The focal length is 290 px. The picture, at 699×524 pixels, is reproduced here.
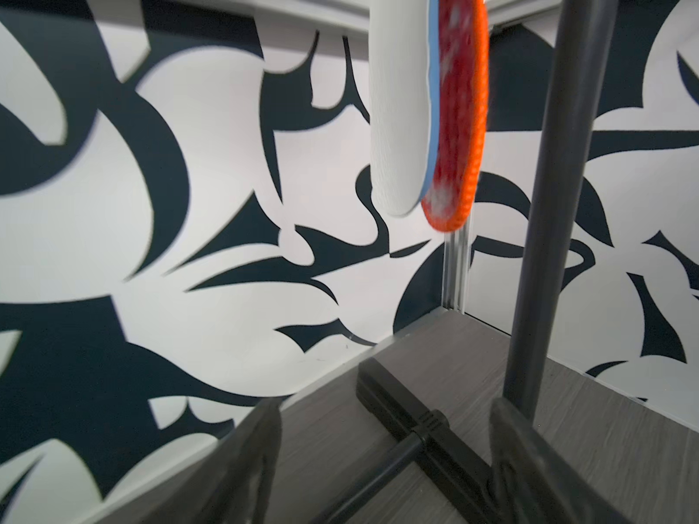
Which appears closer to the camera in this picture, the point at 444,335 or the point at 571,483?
the point at 571,483

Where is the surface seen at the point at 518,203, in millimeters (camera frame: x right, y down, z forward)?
(271, -88, 442)

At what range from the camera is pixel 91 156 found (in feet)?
0.811

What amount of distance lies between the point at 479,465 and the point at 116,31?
0.434 m

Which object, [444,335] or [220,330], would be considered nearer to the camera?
[220,330]

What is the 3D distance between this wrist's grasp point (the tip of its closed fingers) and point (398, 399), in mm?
240

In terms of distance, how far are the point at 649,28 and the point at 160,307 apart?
579mm

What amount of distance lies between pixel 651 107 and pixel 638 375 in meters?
0.322

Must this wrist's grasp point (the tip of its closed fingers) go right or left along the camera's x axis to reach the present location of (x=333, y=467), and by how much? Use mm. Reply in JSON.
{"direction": "left", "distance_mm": 23}

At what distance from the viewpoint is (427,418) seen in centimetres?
29.0

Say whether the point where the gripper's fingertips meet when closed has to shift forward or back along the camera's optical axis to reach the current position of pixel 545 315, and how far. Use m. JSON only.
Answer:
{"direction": "forward", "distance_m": 0.065}

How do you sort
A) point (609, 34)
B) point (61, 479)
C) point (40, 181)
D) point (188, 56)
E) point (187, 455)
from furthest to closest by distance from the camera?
point (187, 455), point (61, 479), point (188, 56), point (40, 181), point (609, 34)

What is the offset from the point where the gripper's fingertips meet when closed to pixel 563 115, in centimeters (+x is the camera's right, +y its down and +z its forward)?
(9.3, -11.3, 3.3)

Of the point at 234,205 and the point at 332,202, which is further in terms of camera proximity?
the point at 332,202

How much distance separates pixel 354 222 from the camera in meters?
0.411

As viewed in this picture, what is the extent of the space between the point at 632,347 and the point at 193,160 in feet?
1.868

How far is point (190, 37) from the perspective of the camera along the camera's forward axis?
25.9 cm

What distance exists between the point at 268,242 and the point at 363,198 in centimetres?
14.4

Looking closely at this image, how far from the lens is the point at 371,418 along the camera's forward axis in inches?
13.48

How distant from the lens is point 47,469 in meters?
0.279

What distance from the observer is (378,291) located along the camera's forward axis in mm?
471

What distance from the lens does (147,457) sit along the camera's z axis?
1.056 feet

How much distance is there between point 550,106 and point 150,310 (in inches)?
13.65

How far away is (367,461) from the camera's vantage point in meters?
0.297

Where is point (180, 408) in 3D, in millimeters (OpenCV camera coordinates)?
(-175, 143, 331)

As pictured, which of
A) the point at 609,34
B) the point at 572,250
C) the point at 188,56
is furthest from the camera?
the point at 572,250

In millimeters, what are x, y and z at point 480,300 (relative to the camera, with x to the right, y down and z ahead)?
(254, 68, 545)
